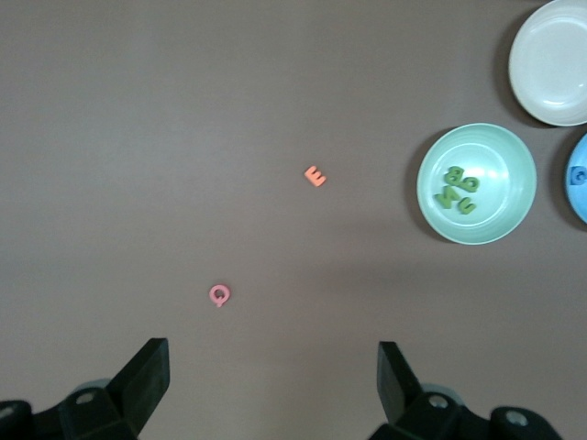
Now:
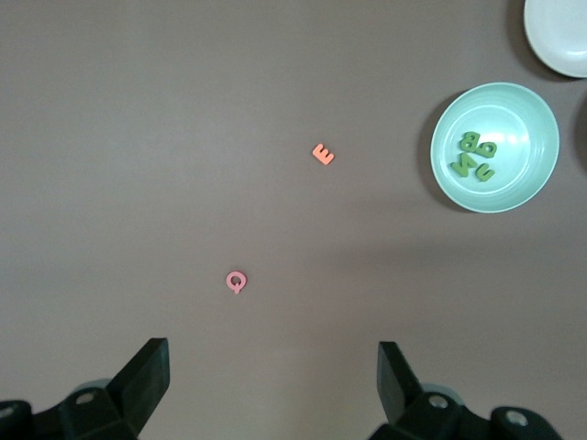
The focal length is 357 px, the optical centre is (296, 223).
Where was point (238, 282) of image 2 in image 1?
[222, 296]
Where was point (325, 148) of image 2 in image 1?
[317, 170]
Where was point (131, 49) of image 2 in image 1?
[135, 59]
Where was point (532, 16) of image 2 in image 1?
[516, 66]
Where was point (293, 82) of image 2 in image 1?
[292, 105]
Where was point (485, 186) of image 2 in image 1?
[466, 219]
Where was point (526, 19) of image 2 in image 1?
[511, 69]
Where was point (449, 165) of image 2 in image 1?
[434, 196]
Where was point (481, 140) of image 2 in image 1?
[464, 175]
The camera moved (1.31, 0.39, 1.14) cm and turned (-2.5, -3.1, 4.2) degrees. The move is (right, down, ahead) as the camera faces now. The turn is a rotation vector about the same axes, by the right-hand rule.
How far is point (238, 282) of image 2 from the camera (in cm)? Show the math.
In image 1: (222, 296)
Lens distortion: small
With the camera's turn undone = (222, 296) rotated by (2.5, 3.1, -4.2) degrees = (247, 284)
Disparity in x = 247 - 238 = 9 px, too small to triangulate
Depth by eye: about 61.1 cm
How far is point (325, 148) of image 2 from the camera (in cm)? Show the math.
In image 1: (317, 170)
Lens distortion: small
With the camera's turn undone = (317, 170) rotated by (2.5, 3.1, -4.2) degrees = (332, 152)
Disparity in x = 332 - 325 = 7 px, too small to triangulate
Depth by eye: about 57.6 cm
